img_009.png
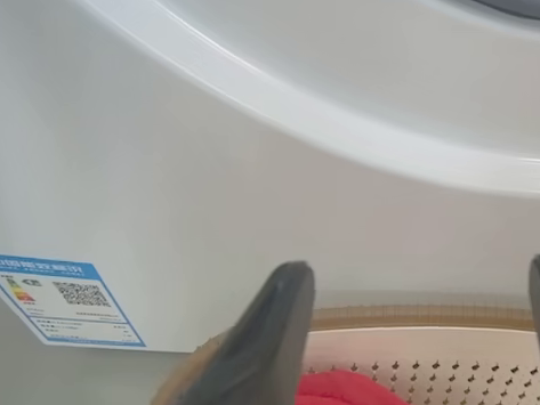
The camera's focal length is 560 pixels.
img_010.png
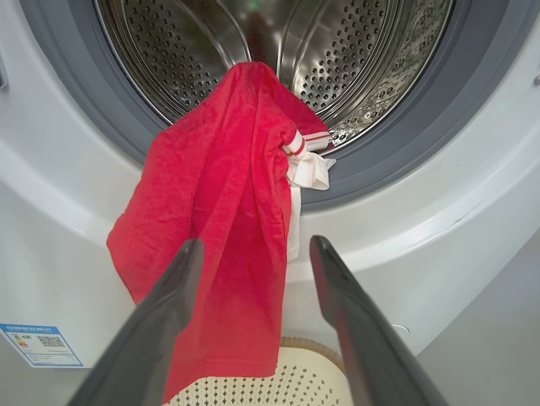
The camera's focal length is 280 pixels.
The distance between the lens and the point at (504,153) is 24.3 centimeters.
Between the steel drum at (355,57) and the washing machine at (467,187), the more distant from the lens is the steel drum.
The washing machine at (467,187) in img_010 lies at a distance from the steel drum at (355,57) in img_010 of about 36.5 centimeters.
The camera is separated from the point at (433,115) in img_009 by 24.2 centimeters.
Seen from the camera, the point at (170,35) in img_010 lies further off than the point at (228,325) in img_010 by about 22.7 centimeters.
